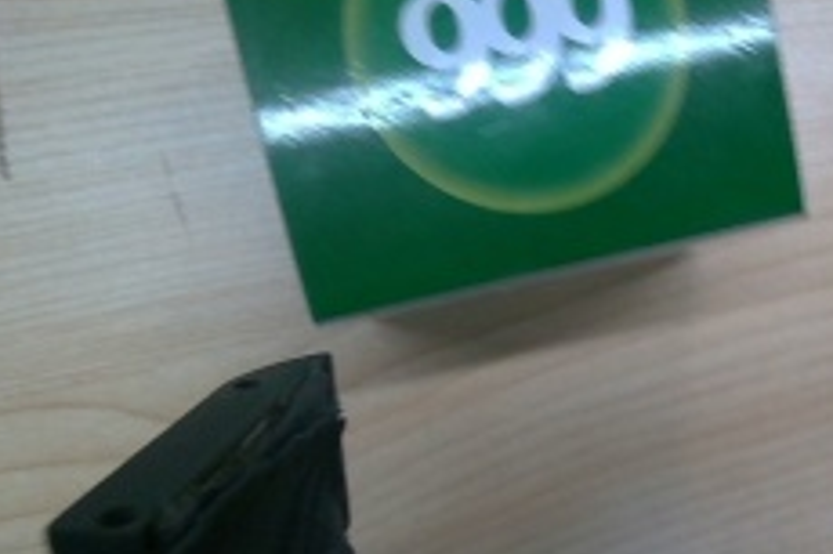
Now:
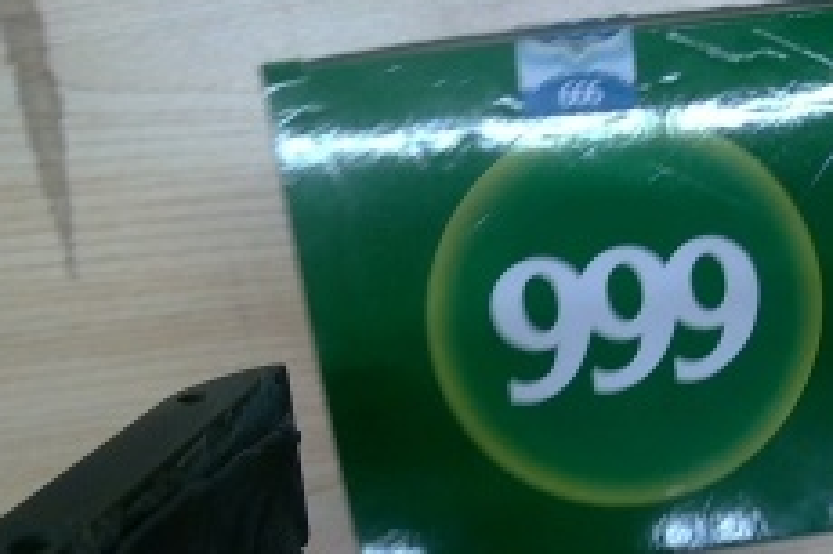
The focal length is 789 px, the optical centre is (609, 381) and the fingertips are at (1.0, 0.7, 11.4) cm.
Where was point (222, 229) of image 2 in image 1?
[150, 122]
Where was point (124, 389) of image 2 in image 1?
[62, 285]
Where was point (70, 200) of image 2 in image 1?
[0, 103]
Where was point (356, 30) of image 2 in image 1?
out of view
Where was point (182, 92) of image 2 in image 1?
out of view
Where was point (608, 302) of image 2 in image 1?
[502, 25]
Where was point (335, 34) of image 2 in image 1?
out of view
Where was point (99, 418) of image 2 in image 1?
[37, 316]
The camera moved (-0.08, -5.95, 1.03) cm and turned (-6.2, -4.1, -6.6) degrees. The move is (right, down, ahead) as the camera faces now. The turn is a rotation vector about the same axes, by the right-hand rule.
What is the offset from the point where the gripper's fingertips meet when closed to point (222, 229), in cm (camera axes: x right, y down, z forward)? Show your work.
Match in image 1: (150, 122)
Lens distortion: small
With the camera's turn undone = (150, 122) rotated by (6.2, 4.1, 6.6) degrees = (241, -14)
Shift in y = -14 - 229 = -243 px
Pixels from centre = -14 - 381 = -395 px
Depth = (focal length × move down - pixels from centre × move ahead) / shift = (789 × (-5.95) - (-395) × 1.03) / (-243) = (-4694.55 - (-406.85)) / (-243) = -4287.7 / (-243) = 17.6 cm
Right of the camera = (x - centre x) × depth / focal length = (222 - 609) × 17.6 / 789 = -8.6 cm
Down from the camera = (y - centre y) × depth / focal length = (229 - 381) × 17.6 / 789 = -3.4 cm
Offset = (right, down, depth) - fingertips = (-8.6, -3.4, 17.6) - (1.0, 0.7, 11.4) = (-9.6, -4.1, 6.2) cm
Between the fingers? no
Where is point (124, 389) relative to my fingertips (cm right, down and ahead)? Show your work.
Match in image 1: (62, 285)
Lens distortion: small
With the camera's turn undone = (62, 285) rotated by (6.2, 4.1, 6.6) degrees = (149, 145)
Shift in y = 145 - 389 = -244 px
Pixels from centre = 145 - 381 = -236 px
Depth = (focal length × move down - pixels from centre × move ahead) / shift = (789 × (-5.95) - (-236) × 1.03) / (-244) = (-4694.55 - (-243.08)) / (-244) = -4451.47 / (-244) = 18.2 cm
Right of the camera = (x - centre x) × depth / focal length = (124 - 609) × 18.2 / 789 = -11.2 cm
Down from the camera = (y - centre y) × depth / focal length = (389 - 381) × 18.2 / 789 = 0.2 cm
Offset = (right, down, depth) - fingertips = (-11.2, 0.2, 18.2) - (1.0, 0.7, 11.4) = (-12.2, -0.5, 6.8) cm
Between the fingers? no
